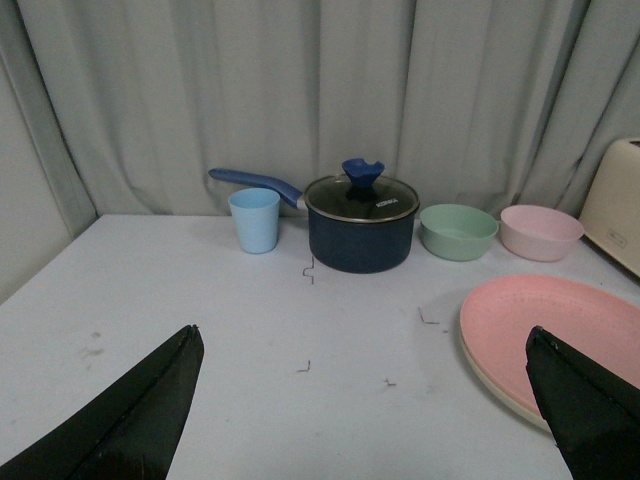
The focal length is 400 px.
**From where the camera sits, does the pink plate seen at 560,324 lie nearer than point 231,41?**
Yes

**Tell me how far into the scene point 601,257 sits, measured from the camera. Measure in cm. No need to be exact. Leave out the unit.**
62

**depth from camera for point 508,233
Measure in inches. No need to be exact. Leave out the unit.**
24

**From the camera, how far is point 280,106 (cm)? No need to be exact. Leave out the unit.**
59

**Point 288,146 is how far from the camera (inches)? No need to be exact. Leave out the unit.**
25

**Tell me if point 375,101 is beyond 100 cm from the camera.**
No

